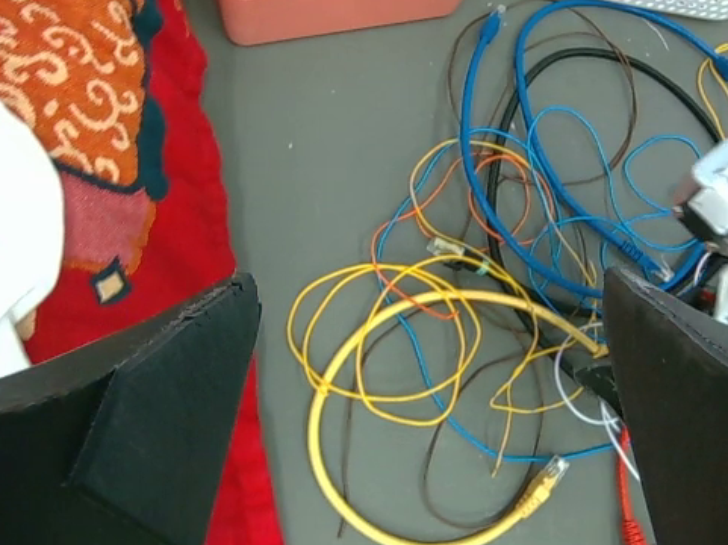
| hand lateral shift for the plug @ (541, 486) | right: 0.073 metres |
| the plug @ (541, 486) ahead of fingertips along the gripper's axis | 0.024 metres |
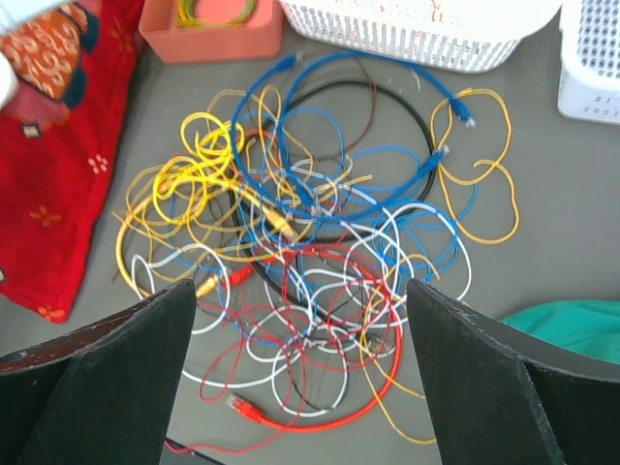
| hand lateral shift for the red plug | left: 0.061 metres |
| the red plug ahead of fingertips along the gripper's axis | 0.034 metres |
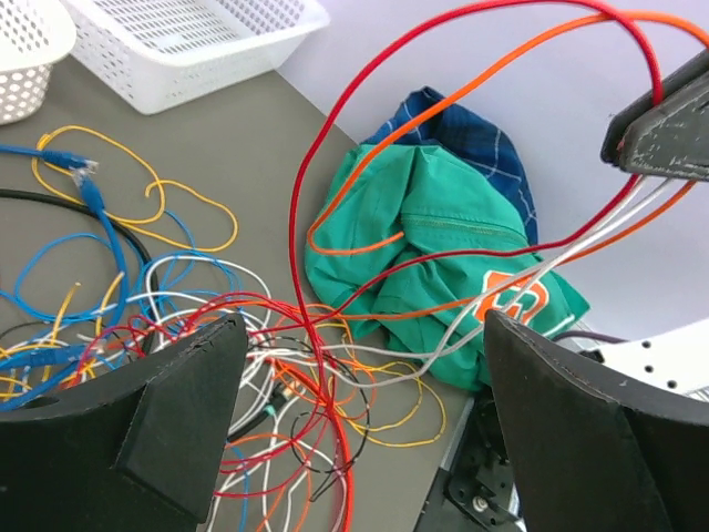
| hand lateral shift for the green shirt @ (443, 245) | right: 0.082 metres |
| the green shirt @ (443, 245) ahead of fingertips along the gripper's axis | 0.220 metres |
